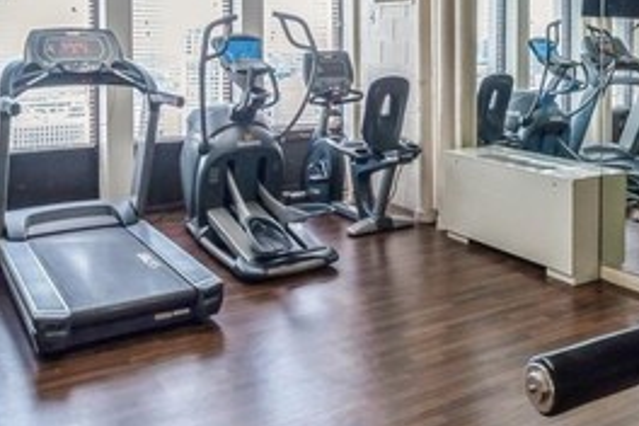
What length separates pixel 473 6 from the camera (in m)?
5.43

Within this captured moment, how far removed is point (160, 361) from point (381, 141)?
2.53 meters

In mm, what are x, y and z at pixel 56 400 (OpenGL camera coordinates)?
(-988, -709, -3402)

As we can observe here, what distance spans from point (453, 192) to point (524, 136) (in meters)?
0.82

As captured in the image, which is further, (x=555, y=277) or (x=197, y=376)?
(x=555, y=277)

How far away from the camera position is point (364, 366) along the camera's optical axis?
137 inches

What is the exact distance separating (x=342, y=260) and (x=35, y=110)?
111 inches

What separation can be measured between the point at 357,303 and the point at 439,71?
2.12 meters

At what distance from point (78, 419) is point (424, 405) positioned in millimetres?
1287

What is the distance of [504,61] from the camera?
629 cm

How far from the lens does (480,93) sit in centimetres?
573

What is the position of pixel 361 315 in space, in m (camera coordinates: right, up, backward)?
(0.24, -0.52, -4.10)

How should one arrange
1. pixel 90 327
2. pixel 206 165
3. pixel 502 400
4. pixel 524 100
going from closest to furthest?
pixel 502 400 < pixel 90 327 < pixel 206 165 < pixel 524 100

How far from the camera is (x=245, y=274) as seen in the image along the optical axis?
4.77 metres

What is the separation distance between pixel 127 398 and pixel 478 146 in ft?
10.5

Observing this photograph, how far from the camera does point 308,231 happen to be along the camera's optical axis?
571cm

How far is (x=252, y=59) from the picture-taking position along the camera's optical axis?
532 cm

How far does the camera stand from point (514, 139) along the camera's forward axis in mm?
5875

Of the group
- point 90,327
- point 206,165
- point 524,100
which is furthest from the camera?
point 524,100

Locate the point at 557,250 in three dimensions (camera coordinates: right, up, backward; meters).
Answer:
(1.40, -0.22, -4.46)

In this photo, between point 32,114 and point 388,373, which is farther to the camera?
point 32,114

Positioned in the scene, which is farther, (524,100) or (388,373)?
(524,100)

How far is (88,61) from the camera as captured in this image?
5055 mm
